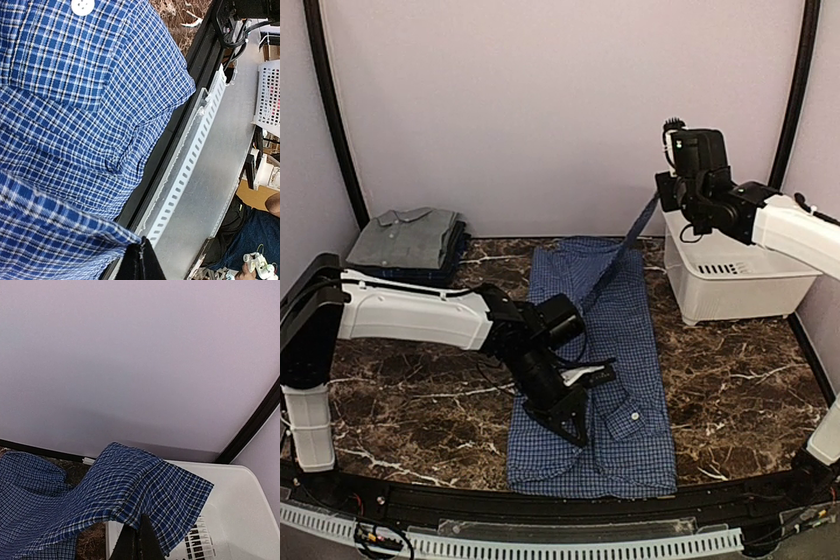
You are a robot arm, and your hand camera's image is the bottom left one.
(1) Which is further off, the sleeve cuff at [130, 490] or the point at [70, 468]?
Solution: point at [70, 468]
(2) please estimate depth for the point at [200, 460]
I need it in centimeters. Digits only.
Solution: 59.3
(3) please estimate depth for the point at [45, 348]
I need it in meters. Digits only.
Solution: 0.326
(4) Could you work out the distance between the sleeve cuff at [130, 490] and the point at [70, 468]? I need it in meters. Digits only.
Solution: 0.409
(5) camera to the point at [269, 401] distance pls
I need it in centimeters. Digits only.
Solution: 43.4
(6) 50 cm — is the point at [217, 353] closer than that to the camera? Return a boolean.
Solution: True
